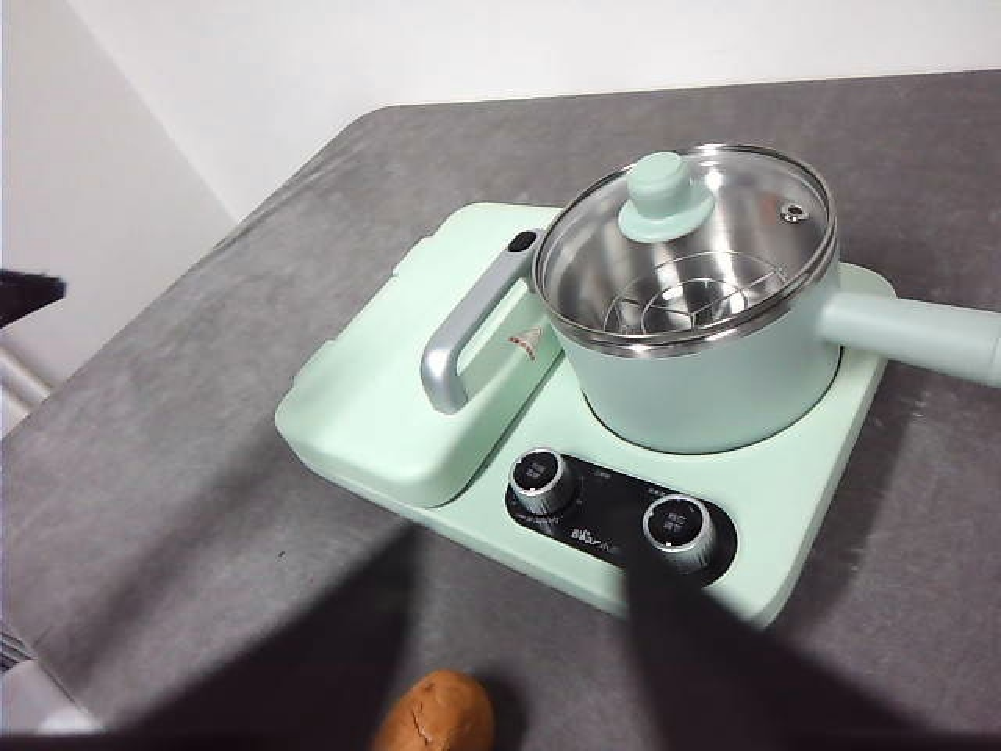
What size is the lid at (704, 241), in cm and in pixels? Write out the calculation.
Real span ≈ 15.3 cm
Edge pixels: (540, 293), (831, 202)
Span in pixels = √((831 - 540)² + (293 - 202)²) = 305 px
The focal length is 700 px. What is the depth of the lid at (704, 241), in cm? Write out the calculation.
Distance from the camera = focal length × real span / span in pixels = 700 × 15.3 / 305 = 35.1 cm
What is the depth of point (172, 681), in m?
0.48
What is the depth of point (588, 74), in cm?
83.9
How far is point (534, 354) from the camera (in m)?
0.45
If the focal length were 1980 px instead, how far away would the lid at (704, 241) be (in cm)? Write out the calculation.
Distance from the camera = focal length × real span / span in pixels = 1980 × 15.3 / 305 = 99.3 cm
